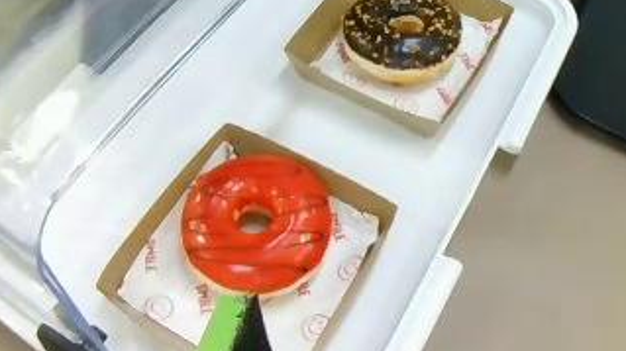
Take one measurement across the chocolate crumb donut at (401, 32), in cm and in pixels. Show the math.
Actual span ≈ 9.0 cm
Opposite edges: (342, 34), (460, 34)
Span in pixels = 460 - 342 = 118 px
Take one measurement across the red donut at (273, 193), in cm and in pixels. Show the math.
Actual span ≈ 9.3 cm
Opposite edges: (181, 224), (332, 224)
Span in pixels = 332 - 181 = 151 px
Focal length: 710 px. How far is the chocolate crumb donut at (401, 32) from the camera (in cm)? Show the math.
Depth = focal length × actual span / span in pixels = 710 × 9.0 / 118 = 54.2 cm
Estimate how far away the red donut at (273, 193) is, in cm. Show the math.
Depth = focal length × actual span / span in pixels = 710 × 9.3 / 151 = 43.7 cm
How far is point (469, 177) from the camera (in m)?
0.493
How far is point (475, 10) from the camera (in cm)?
58.8
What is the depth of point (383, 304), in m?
0.425
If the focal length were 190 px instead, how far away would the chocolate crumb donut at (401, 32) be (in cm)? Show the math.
Depth = focal length × actual span / span in pixels = 190 × 9.0 / 118 = 14.5 cm
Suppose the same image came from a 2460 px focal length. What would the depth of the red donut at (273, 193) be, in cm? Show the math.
Depth = focal length × actual span / span in pixels = 2460 × 9.3 / 151 = 151.5 cm
